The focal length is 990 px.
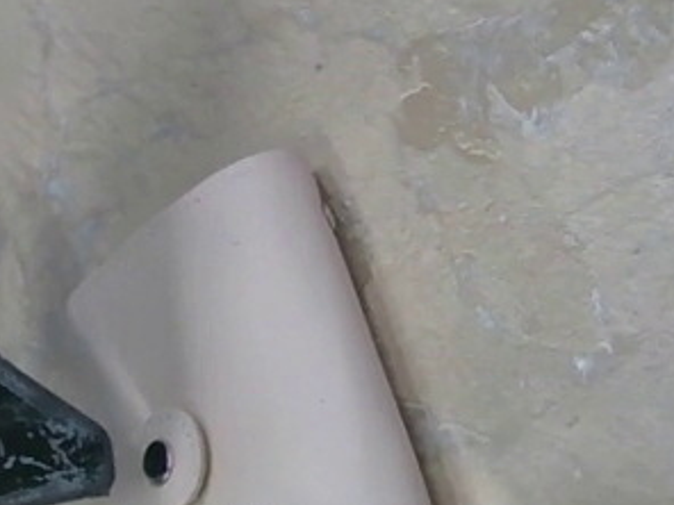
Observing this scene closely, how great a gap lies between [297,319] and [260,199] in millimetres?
29

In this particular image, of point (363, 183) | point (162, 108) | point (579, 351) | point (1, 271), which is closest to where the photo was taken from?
point (579, 351)

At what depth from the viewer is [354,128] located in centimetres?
21.7

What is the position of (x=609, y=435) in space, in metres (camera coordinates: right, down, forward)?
(0.046, 0.031, 0.169)

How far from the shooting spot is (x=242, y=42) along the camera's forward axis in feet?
0.801

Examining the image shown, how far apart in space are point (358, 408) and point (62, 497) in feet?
0.197

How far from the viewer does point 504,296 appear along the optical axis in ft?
0.612

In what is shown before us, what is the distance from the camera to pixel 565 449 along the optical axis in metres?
0.174

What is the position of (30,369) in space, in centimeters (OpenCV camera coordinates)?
(-8.9, 3.4, 28.0)

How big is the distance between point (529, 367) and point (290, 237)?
2.21 inches

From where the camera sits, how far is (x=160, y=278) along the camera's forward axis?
21.7 cm

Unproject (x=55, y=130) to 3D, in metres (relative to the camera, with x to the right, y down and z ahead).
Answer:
(-0.084, -0.036, 0.290)

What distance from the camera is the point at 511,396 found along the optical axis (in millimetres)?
182

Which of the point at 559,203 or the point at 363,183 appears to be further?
the point at 363,183

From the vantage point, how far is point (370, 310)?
206 mm

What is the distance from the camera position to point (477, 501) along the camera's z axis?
18.3 cm

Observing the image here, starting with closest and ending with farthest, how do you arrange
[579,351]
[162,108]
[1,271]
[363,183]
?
1. [579,351]
2. [363,183]
3. [162,108]
4. [1,271]

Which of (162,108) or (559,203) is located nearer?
(559,203)

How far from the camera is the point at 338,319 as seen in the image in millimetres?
198

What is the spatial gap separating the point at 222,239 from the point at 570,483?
0.283 feet

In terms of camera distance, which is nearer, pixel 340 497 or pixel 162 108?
pixel 340 497

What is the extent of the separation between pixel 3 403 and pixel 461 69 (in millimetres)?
111

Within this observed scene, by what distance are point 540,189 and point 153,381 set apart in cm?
9.2
